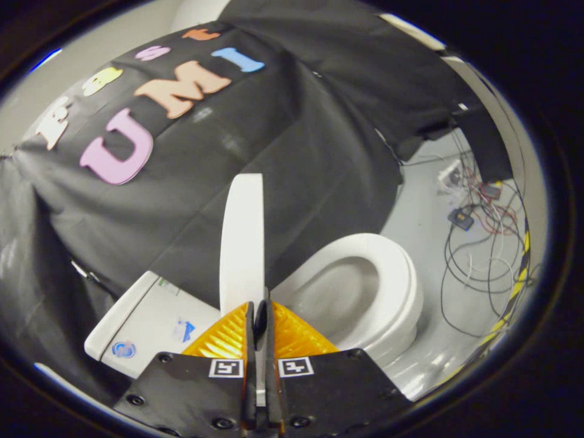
distance from camera to the booth wall @ x=293, y=139 (cm)? Leave out the unit.

76.1

distance from camera to the white cistern @ x=144, y=325 (cm)? Leave out the unit.

24.4

distance from camera to the surface at x=300, y=373 (cm)? Leave out the unit.

5.6

distance from camera to the surface at x=160, y=156 (cm)? Leave out the unit.

56.5

distance from camera to the surface at x=272, y=182 (cm)? Leave out the unit.

72.4

distance from camera to the pale floor @ x=427, y=219 (cm)? Leave out the unit.

67.5

I want the one farther from the camera, the surface at x=392, y=129 or the surface at x=152, y=300.

surface at x=392, y=129

